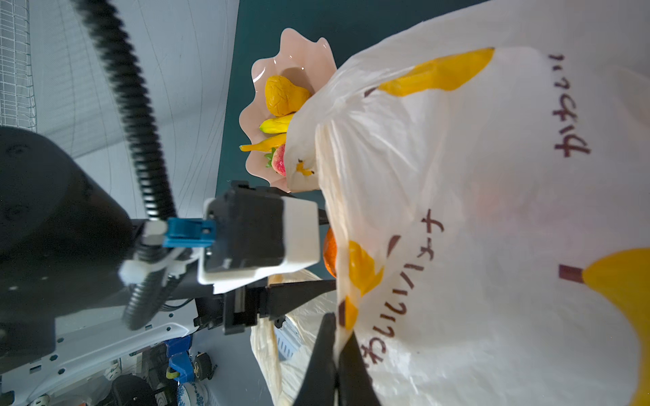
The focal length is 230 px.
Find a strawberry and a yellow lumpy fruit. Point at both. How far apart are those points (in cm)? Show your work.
Strawberry: at (276, 157), depth ≈ 41.6 cm
Yellow lumpy fruit: at (287, 96), depth ≈ 41.0 cm
Difference in the image plane ≈ 10.3 cm
Depth difference = 41.6 - 41.0 = 0.6 cm
Straight-line distance = √(difference in the image plane² + depth difference²) = √(10.3² + 0.6²) = 10.3 cm
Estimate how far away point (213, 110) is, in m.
0.653
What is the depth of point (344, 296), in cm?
6.6
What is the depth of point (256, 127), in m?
0.477
